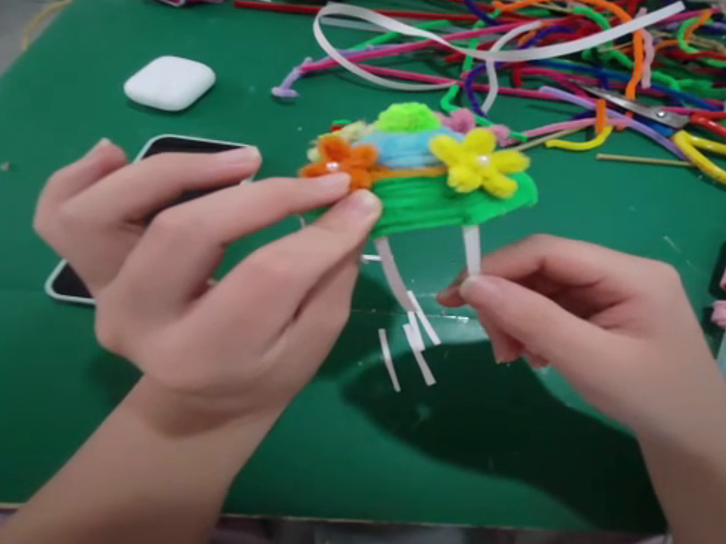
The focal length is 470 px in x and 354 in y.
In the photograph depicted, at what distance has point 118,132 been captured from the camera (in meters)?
0.34

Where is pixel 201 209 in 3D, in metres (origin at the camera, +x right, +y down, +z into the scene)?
(-0.036, -0.019, 0.110)

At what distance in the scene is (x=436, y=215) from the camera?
0.12 meters

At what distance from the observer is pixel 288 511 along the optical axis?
0.803 ft

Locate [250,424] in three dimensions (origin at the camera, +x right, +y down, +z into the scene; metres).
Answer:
(-0.037, 0.068, 0.177)

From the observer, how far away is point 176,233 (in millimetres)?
109

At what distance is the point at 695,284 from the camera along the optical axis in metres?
0.28

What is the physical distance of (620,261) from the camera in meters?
0.14

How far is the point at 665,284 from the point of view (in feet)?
0.44

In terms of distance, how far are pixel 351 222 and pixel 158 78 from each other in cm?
30.8

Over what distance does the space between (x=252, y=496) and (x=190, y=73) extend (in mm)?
359

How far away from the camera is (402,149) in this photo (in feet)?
0.43

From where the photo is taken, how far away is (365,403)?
260 millimetres

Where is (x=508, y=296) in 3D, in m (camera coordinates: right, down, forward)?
(0.044, 0.010, 0.137)

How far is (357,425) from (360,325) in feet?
0.22
